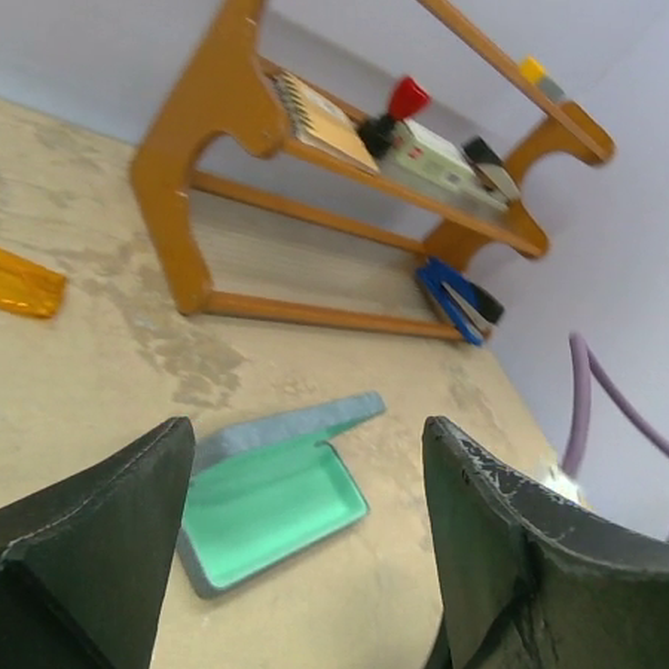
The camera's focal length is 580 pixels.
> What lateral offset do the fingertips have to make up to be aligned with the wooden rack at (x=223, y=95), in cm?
Left 8.1 centimetres.
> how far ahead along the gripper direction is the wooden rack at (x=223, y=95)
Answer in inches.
14.4 inches.
